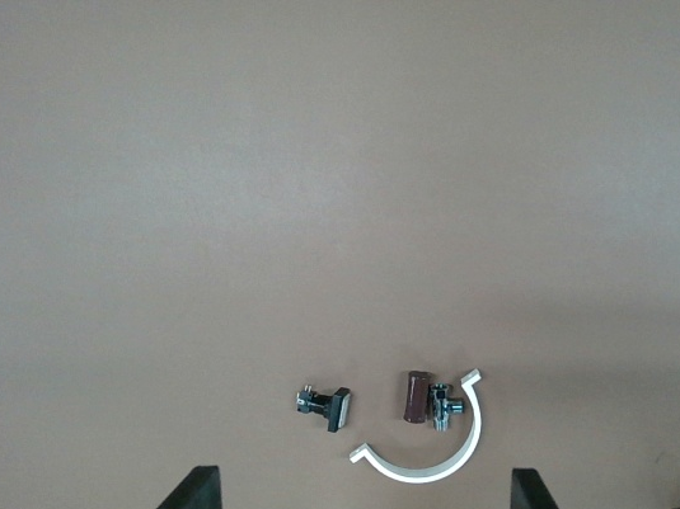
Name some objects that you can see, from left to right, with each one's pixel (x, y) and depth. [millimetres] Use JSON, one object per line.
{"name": "black metal connector", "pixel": [334, 408], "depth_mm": 615}
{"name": "dark brown cylinder", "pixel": [418, 382], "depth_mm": 608}
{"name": "white curved plastic part", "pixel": [434, 474], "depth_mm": 634}

